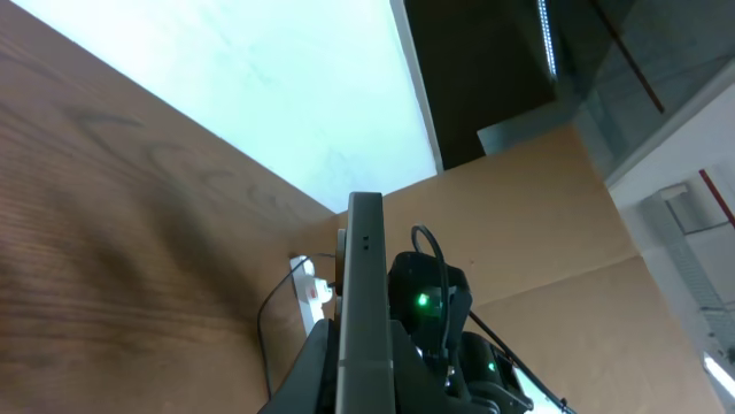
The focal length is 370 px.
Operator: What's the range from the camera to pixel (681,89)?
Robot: 1934 mm
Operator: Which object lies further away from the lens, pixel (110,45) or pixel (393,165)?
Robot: pixel (393,165)
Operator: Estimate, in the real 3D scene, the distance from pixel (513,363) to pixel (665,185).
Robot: 3494 mm
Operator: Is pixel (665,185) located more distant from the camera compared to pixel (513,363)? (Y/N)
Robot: Y
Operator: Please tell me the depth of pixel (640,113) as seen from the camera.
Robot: 2319 mm
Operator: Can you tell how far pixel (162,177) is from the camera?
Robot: 496 mm
